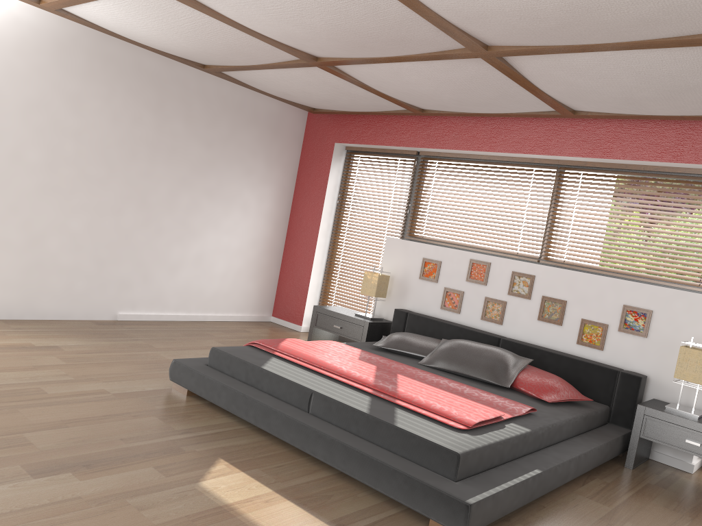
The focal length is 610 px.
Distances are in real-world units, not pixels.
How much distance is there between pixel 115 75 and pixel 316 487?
3.99 metres

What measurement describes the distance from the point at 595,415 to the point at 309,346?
1962mm

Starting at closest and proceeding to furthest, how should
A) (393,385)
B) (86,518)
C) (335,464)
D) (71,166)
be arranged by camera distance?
1. (86,518)
2. (335,464)
3. (393,385)
4. (71,166)

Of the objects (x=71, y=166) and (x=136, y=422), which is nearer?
(x=136, y=422)

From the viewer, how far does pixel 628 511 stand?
10.5 feet

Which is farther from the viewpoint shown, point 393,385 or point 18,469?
point 393,385

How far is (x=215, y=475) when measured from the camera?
8.96 ft

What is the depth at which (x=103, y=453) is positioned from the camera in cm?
275

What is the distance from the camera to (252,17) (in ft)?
11.9

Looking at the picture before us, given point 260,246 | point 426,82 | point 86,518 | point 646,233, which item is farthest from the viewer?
point 260,246

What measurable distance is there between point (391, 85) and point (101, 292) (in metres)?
3.11

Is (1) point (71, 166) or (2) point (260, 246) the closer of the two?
(1) point (71, 166)

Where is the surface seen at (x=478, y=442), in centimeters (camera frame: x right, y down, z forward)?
(61, 86, 289)

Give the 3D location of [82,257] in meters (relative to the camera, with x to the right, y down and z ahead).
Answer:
(-2.31, -0.04, 5.23)

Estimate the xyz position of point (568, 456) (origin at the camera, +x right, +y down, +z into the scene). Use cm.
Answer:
(120, 106, 334)

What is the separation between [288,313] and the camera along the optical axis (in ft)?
22.5

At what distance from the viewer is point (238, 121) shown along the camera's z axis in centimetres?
620

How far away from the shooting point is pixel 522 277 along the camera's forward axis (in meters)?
4.99

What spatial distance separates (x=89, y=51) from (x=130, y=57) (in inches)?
14.2

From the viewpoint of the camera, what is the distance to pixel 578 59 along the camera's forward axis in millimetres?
3384

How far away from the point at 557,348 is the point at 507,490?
2.26 metres

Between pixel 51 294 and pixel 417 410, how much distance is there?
3466mm

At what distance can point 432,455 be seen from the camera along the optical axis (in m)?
2.76
